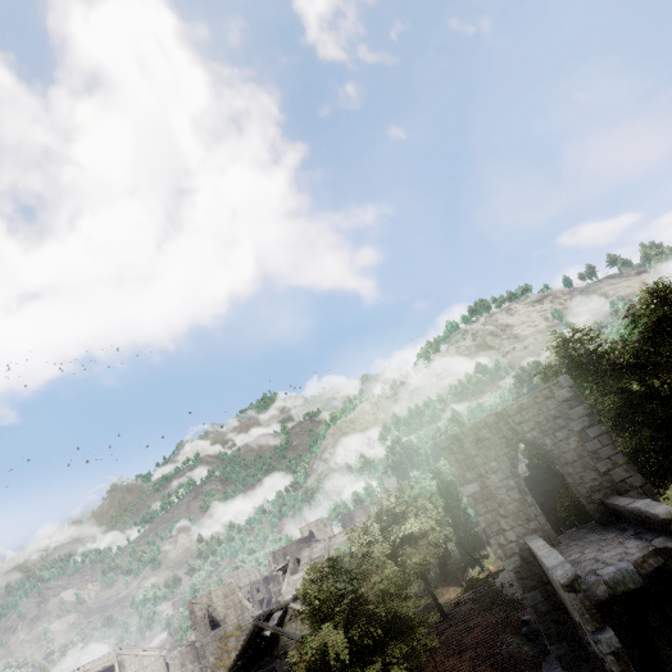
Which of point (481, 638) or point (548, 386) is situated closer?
point (548, 386)

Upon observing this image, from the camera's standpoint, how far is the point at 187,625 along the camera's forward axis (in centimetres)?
5487

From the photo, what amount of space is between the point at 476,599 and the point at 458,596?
4.10 metres

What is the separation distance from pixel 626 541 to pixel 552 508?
28.8 feet

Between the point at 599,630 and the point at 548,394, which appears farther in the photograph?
the point at 548,394

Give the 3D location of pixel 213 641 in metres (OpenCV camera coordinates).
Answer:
(-15.00, 37.47, 48.35)

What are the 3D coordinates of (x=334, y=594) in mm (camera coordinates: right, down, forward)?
(-120, 10525, 16320)

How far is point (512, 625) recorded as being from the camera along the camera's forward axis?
21.9 m

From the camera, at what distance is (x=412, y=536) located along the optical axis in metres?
26.8

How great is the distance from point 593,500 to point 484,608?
13.5 meters

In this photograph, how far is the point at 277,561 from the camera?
7265 centimetres

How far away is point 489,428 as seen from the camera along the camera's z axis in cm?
1752

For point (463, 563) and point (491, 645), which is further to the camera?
point (463, 563)

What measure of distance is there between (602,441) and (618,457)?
73 cm

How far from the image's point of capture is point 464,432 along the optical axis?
1772cm

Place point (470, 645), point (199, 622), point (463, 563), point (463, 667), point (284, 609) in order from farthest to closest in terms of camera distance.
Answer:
point (199, 622), point (463, 563), point (284, 609), point (470, 645), point (463, 667)

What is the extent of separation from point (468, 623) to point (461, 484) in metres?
12.8

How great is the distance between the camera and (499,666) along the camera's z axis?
18184 millimetres

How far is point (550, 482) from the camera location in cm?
2108

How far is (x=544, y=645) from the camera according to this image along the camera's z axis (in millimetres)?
18912

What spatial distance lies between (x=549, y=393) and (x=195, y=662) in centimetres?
5639

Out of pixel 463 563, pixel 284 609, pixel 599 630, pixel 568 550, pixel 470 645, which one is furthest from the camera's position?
pixel 463 563

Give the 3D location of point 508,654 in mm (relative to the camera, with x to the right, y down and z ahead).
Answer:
(7944, 14892, 19060)
